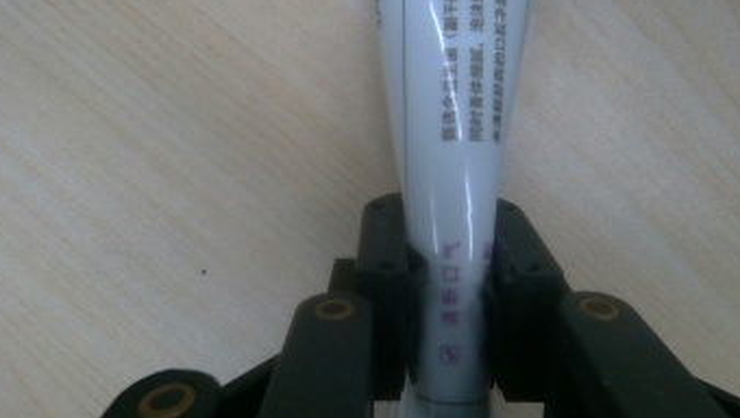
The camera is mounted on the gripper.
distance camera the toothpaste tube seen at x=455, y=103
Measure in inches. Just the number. 3
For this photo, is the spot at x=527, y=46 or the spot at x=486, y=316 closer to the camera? spot at x=486, y=316
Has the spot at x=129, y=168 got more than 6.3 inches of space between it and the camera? no
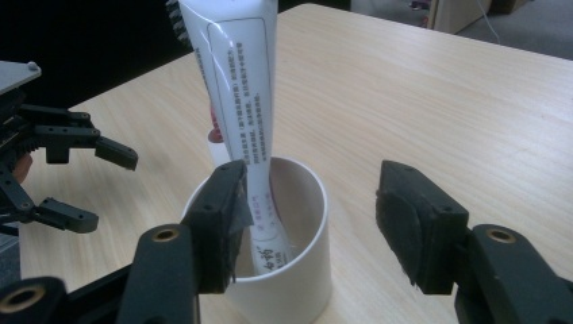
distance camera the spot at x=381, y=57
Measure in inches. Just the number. 17
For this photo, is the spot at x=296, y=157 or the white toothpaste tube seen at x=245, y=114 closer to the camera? white toothpaste tube seen at x=245, y=114
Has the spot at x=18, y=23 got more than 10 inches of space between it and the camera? yes
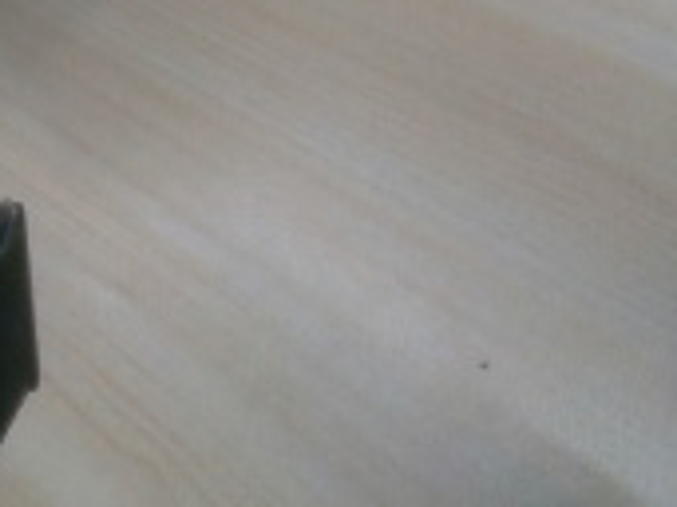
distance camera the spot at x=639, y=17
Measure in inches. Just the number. 7
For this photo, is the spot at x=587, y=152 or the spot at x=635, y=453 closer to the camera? spot at x=635, y=453
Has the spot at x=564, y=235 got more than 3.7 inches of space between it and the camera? yes
